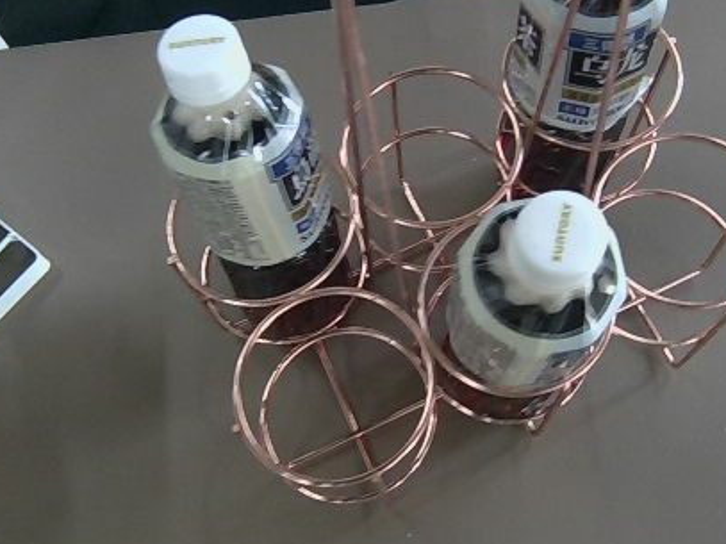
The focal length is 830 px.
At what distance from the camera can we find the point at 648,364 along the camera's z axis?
1.540 ft

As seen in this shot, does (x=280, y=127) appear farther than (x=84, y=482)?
No

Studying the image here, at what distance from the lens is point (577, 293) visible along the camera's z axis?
1.053 feet

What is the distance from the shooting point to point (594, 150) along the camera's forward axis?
41.6cm

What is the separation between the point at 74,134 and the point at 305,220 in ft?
0.840

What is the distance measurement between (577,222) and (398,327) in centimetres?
19.5

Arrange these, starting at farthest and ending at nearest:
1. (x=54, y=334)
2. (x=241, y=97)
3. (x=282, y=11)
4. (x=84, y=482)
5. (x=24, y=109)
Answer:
(x=282, y=11) > (x=24, y=109) > (x=54, y=334) > (x=84, y=482) > (x=241, y=97)

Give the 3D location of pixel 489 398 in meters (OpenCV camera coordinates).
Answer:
(0.063, 0.063, 0.411)

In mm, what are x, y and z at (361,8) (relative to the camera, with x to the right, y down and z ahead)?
(-1, -182, 581)

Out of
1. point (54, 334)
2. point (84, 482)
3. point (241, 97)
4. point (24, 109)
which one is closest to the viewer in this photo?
point (241, 97)

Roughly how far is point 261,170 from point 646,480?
272 millimetres

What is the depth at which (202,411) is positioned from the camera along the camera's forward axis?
0.487 metres

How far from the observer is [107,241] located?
532 mm

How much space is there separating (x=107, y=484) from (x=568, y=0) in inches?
13.94

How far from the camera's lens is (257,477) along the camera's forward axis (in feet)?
1.542

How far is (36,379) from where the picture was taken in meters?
0.504

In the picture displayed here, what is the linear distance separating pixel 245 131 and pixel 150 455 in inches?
9.10

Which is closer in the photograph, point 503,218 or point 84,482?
point 503,218

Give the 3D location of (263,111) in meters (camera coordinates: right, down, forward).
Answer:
(-0.039, -0.063, 0.333)

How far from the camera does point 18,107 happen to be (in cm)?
57.5

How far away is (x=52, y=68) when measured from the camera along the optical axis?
22.99 inches

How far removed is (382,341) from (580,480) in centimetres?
13.8

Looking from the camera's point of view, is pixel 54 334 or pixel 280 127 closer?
pixel 280 127
